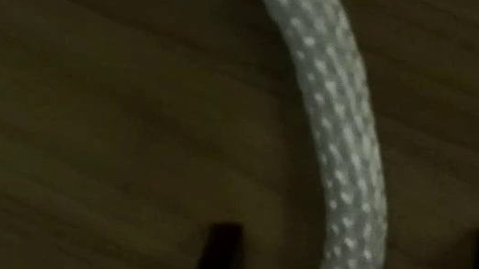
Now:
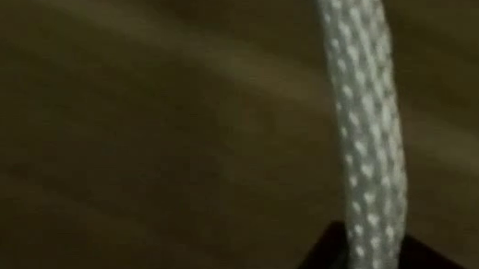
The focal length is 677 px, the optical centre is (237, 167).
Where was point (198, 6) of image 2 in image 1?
out of view
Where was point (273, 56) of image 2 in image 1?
out of view
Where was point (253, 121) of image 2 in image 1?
out of view
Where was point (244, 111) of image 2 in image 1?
out of view
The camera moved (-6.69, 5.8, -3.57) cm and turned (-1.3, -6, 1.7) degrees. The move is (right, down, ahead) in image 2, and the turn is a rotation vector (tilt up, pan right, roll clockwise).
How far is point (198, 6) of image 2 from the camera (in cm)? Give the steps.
Match in image 1: out of view, so can't triangulate
Depth ≈ 20.8 cm
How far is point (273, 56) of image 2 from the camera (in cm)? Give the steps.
Match in image 1: out of view, so can't triangulate
Depth ≈ 21.2 cm
